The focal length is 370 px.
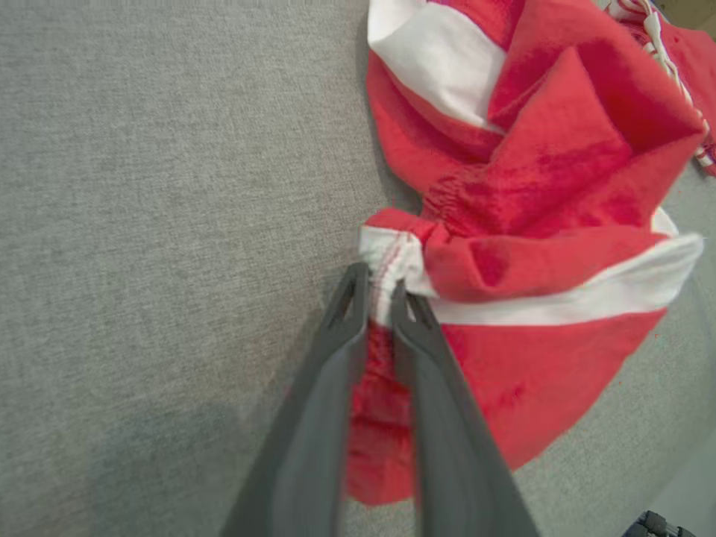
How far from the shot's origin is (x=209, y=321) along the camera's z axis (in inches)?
4.51

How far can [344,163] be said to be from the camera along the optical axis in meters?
0.148

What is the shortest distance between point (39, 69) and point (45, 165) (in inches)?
1.47

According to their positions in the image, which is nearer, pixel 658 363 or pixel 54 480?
pixel 54 480

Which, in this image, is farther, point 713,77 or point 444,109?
point 713,77

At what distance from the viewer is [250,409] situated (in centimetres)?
11.3

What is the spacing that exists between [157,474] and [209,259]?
63 millimetres

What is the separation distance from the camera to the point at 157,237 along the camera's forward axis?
116 mm

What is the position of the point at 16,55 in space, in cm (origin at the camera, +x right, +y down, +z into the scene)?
(-11.4, -7.1, 11.6)

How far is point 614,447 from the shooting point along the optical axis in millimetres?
172

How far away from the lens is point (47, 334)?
0.324 feet

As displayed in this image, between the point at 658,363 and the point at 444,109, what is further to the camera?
the point at 658,363

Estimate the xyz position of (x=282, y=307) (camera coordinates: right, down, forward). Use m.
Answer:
(-0.025, 0.013, 0.124)

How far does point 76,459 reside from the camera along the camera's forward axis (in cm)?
9.5

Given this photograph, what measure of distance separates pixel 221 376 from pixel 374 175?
9.5 cm

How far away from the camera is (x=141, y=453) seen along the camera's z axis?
0.100 m

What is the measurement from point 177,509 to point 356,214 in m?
0.109

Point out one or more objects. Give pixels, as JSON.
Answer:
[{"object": "garment", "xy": [547, 245]}]
